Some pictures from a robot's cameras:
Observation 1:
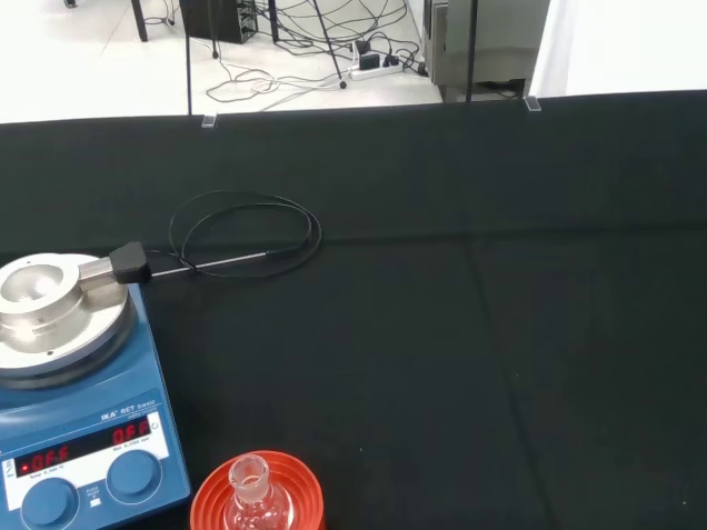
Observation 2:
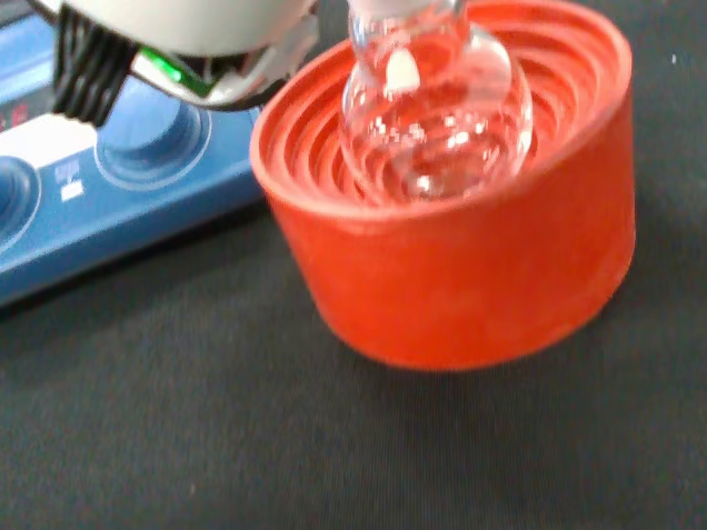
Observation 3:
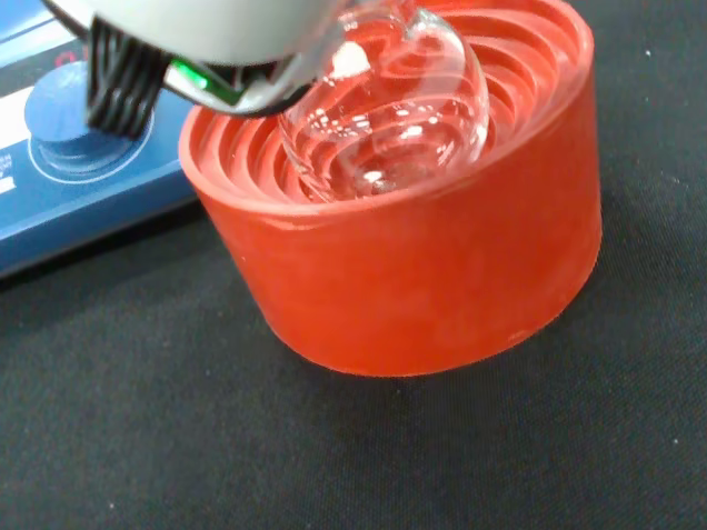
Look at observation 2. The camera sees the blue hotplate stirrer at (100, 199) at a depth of 225 millimeters.
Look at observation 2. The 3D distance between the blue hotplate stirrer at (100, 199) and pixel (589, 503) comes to 172 millimeters.
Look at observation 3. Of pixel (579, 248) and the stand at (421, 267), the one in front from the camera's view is the stand at (421, 267).
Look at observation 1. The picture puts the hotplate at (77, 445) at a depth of 537 millimeters.
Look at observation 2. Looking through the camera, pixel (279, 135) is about 184 millimeters away.
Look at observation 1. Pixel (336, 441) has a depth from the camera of 590 millimeters.
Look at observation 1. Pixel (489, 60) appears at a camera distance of 2300 millimeters.
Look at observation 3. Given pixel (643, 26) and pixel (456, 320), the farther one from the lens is pixel (643, 26).
